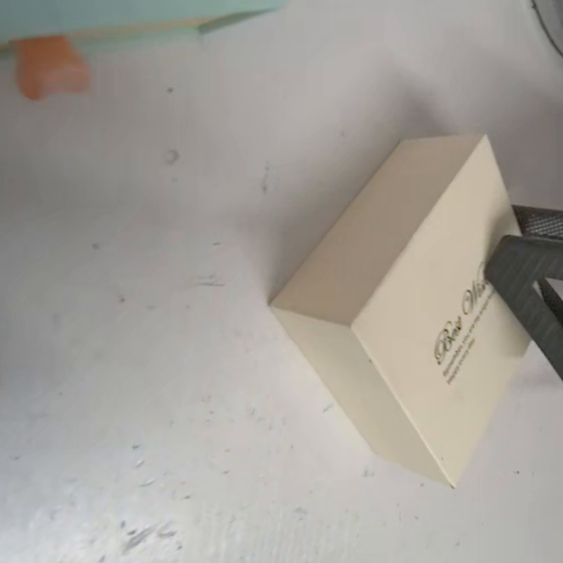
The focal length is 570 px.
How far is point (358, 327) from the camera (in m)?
0.157
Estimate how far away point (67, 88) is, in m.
0.127
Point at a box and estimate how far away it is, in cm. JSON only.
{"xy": [390, 309], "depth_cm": 16.5}
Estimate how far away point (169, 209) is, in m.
0.153
